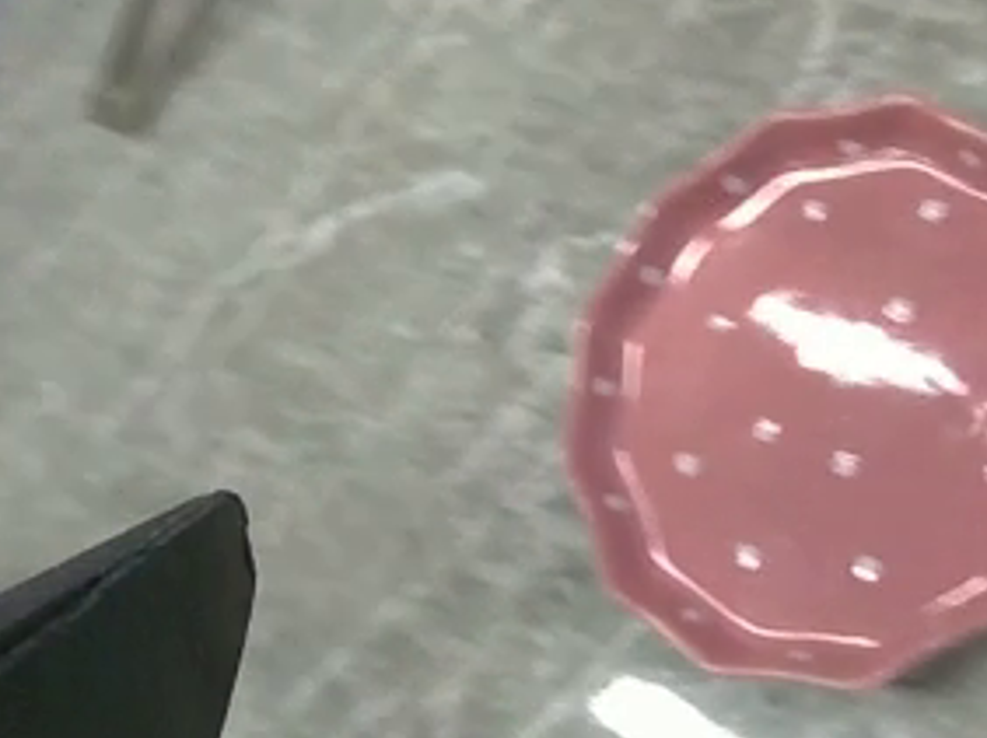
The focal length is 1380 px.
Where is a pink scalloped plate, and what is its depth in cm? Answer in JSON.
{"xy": [841, 365], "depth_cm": 45.6}
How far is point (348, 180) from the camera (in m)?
0.626
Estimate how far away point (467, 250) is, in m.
0.575
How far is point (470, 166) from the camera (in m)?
0.587
